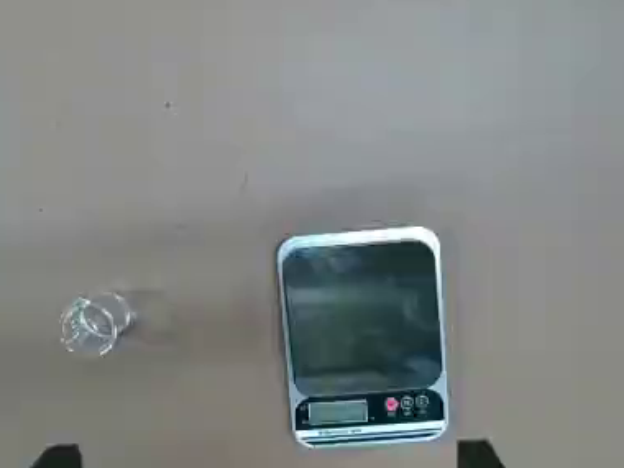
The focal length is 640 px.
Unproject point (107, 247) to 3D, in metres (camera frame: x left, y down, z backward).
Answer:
(0.192, 0.012, -0.596)

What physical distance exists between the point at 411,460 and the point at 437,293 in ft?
0.578

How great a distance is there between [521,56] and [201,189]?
31.5 cm

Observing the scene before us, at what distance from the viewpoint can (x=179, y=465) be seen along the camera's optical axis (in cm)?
62.5

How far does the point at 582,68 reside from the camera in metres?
0.570

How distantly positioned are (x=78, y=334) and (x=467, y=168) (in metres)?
0.397

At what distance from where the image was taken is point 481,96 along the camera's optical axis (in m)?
0.575

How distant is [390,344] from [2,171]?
391 mm

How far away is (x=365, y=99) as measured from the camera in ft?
1.889

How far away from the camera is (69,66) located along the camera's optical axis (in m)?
0.571

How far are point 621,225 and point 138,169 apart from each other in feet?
1.481

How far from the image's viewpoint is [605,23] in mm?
565

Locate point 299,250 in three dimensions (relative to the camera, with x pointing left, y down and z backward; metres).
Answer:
(0.011, 0.014, -0.570)

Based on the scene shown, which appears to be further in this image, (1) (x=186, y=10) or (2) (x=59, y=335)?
(2) (x=59, y=335)

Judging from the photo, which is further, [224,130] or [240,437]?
[240,437]

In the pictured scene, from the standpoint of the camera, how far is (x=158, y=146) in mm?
583

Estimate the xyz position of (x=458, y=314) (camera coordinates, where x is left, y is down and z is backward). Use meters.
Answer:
(-0.139, 0.076, -0.604)

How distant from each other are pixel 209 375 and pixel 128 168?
0.210 metres

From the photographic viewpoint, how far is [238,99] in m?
0.576

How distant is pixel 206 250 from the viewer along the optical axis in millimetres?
596
